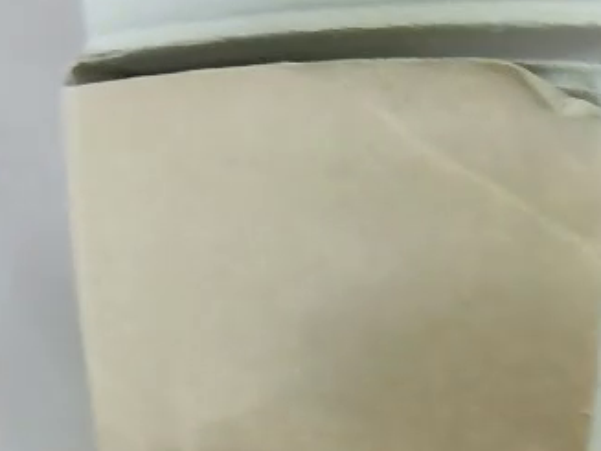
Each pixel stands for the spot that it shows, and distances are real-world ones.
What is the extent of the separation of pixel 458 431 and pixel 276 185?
5.8 centimetres

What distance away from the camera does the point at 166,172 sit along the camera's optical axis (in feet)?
0.47

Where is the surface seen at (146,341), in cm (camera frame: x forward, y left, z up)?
(15.3, 3.6, -2.7)

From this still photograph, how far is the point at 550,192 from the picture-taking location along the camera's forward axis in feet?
0.34

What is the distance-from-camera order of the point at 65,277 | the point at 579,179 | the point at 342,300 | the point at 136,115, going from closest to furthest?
the point at 579,179 → the point at 342,300 → the point at 136,115 → the point at 65,277

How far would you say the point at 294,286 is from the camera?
0.13 metres

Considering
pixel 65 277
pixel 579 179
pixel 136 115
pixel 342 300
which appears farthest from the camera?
pixel 65 277

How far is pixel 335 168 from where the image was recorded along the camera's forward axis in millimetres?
123

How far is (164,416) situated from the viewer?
15.3cm

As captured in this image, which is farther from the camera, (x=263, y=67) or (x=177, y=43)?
(x=177, y=43)

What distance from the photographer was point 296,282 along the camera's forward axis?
12.8cm

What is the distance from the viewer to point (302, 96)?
0.410 feet

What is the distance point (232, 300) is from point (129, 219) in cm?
3.4

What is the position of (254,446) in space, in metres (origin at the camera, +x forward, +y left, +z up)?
(0.140, 0.010, -0.048)

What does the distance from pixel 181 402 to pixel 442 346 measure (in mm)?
66

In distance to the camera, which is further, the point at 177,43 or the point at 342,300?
the point at 177,43

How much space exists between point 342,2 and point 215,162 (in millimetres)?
47

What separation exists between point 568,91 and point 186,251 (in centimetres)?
8.4

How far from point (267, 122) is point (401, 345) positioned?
1.95 inches

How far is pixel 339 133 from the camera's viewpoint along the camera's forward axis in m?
0.12

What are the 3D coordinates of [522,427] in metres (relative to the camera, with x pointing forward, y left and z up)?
(0.109, -0.039, -0.035)

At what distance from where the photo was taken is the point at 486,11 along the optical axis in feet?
0.46

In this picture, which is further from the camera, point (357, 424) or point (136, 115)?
point (136, 115)
